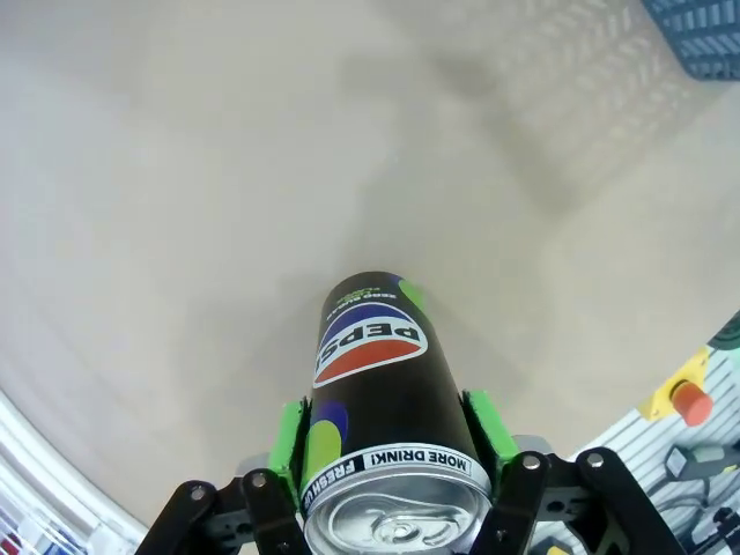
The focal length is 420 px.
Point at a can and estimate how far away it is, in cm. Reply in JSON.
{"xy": [394, 480], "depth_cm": 9.4}
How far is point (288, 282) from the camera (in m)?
0.236
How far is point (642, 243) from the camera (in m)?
0.226
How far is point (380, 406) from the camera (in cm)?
11.4
